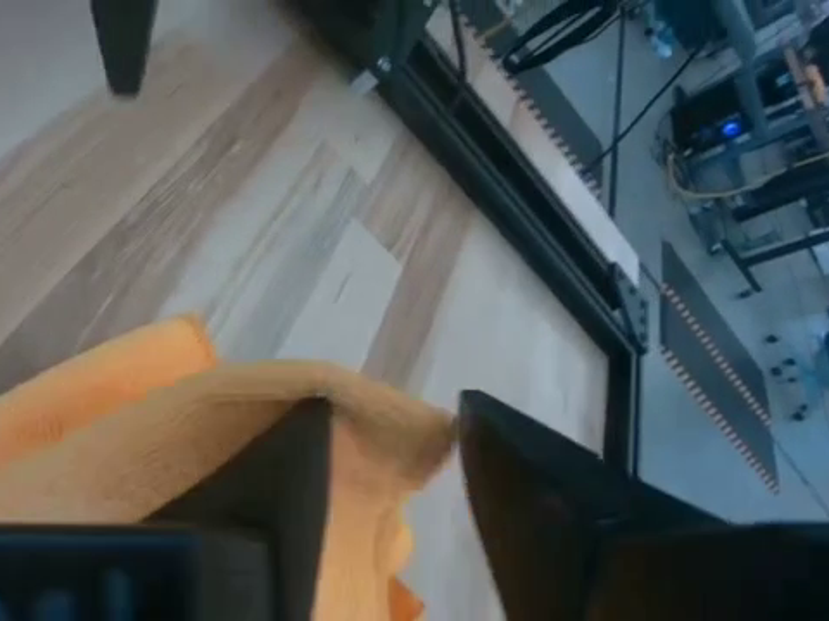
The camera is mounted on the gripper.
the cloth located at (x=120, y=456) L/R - Left
